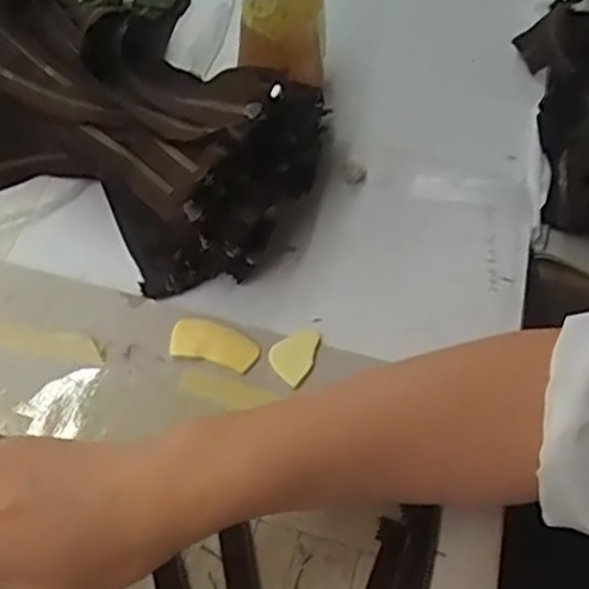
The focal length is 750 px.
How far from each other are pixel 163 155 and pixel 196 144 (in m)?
0.025

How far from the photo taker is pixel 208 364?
1.468 feet

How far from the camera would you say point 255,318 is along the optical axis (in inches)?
18.48

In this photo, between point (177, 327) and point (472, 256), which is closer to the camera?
point (177, 327)

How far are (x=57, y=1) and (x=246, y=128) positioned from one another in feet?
0.830

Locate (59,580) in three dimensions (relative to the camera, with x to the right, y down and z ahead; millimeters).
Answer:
(-94, 114, 295)

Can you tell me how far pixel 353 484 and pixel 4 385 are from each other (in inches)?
8.52

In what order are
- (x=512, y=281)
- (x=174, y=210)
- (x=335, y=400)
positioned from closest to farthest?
(x=335, y=400) < (x=174, y=210) < (x=512, y=281)

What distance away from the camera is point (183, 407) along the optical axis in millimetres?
434

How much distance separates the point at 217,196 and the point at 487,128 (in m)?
0.238

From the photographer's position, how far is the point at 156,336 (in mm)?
456

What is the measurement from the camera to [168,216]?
44.6 centimetres

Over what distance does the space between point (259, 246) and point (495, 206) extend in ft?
0.537

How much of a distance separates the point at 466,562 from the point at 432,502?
0.132 feet

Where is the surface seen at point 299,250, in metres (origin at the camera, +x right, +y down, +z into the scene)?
(0.003, -0.029, 0.503)

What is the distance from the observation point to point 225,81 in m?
0.481

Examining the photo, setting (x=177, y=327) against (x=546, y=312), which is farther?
(x=546, y=312)

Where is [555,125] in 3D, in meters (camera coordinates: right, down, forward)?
(0.188, -0.122, 0.555)

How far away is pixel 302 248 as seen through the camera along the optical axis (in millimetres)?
504

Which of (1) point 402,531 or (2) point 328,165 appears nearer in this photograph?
(1) point 402,531

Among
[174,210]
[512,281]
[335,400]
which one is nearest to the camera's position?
[335,400]

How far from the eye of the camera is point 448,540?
1.293ft

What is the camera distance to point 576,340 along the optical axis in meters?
0.372
